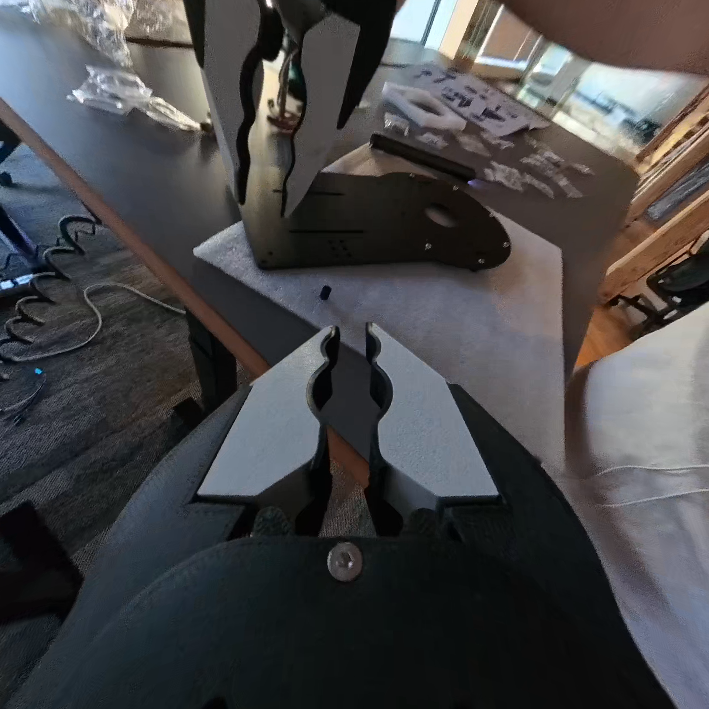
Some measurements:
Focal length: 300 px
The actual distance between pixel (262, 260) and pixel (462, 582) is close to 0.205 m.
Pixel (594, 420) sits 0.214 m from the camera.
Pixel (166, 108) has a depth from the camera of 0.280 m.
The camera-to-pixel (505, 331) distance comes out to 0.251 m.
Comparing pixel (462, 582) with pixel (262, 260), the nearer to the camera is pixel (462, 582).
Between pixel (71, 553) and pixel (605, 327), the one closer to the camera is pixel (71, 553).
